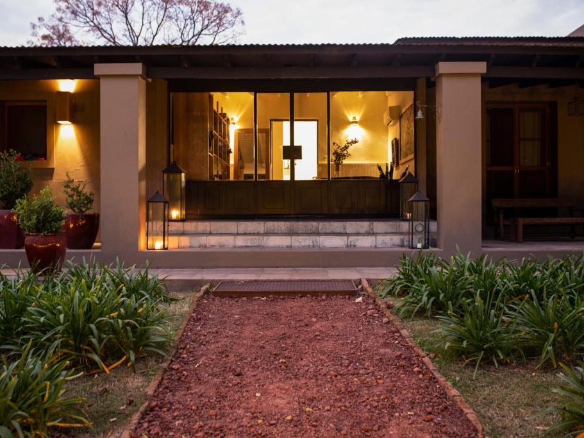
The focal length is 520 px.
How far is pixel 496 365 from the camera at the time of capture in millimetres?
3603

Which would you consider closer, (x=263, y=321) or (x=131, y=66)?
(x=263, y=321)

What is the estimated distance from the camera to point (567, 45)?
307 inches

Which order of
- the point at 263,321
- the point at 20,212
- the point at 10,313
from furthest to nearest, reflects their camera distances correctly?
the point at 20,212, the point at 263,321, the point at 10,313

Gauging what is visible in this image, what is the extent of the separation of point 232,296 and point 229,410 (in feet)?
9.52

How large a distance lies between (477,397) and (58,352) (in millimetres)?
2760

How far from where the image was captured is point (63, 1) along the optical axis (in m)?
18.6

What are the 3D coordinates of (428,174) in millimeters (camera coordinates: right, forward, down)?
(2802, 10605, -908)

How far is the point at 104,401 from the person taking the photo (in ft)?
10.5

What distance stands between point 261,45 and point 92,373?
5648 mm

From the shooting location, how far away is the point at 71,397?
10.7 ft

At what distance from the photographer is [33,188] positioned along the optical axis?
1019 cm

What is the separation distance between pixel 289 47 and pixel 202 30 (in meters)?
12.9

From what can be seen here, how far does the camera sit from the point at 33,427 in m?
2.58

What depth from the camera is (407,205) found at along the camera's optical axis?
9179 millimetres

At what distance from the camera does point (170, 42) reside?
19.5 metres

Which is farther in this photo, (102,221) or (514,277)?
(102,221)

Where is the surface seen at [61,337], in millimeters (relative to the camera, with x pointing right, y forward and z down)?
(-1648, 3705, 847)

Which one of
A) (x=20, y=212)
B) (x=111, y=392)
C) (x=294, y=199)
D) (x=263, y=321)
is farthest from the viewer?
(x=294, y=199)

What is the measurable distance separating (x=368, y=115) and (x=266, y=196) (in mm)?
2687

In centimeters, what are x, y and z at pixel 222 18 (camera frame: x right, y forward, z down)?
(-260, 1945, -754)

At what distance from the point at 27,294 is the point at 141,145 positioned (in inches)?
165

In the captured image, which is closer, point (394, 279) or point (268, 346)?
point (268, 346)
